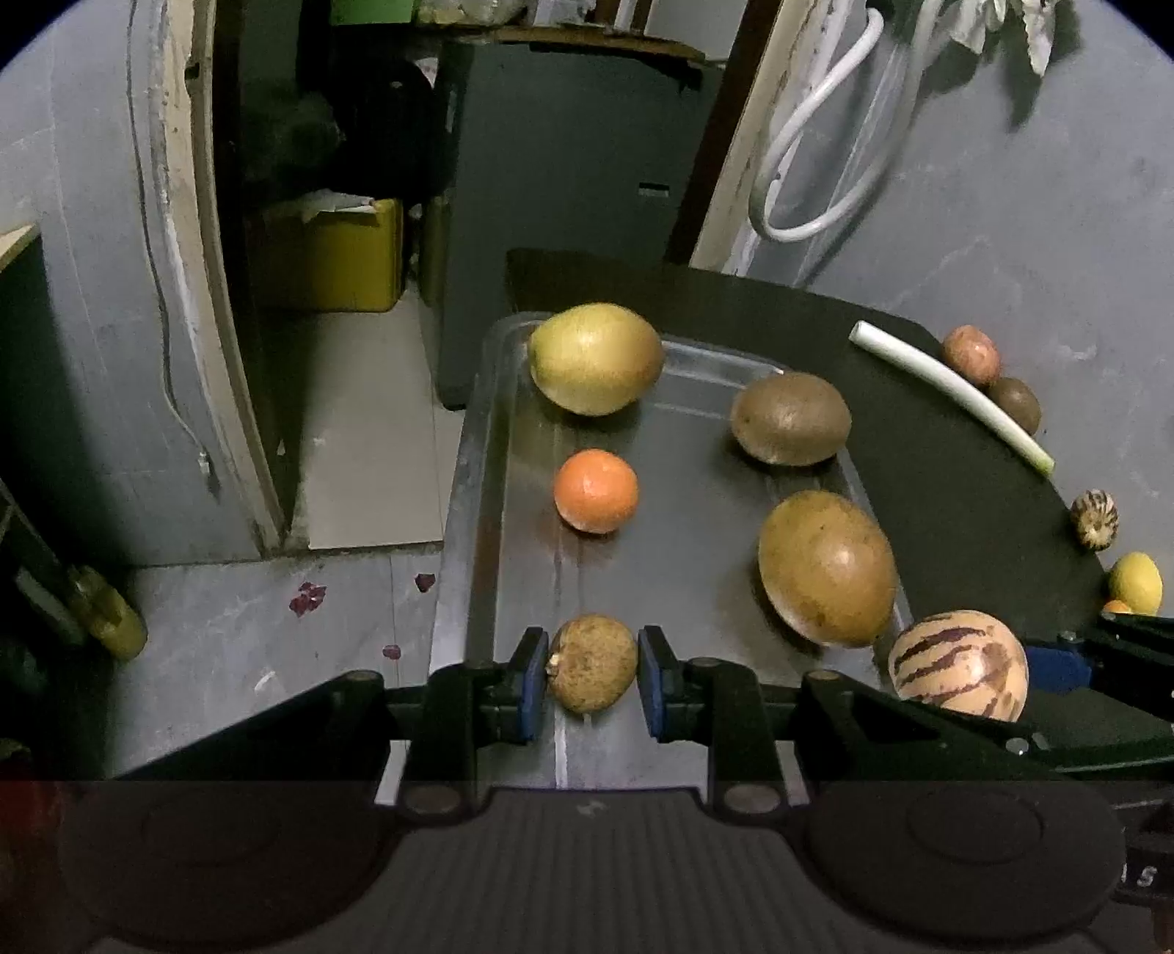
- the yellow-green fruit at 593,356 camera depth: 24.0 centimeters.
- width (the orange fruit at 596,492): 3.3 centimeters.
